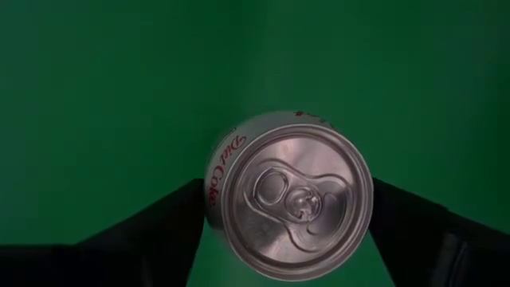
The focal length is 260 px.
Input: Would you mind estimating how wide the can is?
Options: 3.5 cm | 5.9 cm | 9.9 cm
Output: 5.9 cm
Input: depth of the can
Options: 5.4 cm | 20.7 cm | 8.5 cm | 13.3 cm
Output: 8.5 cm
